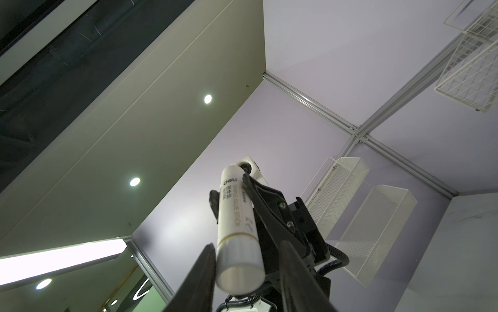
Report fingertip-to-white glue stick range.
0.5 inches

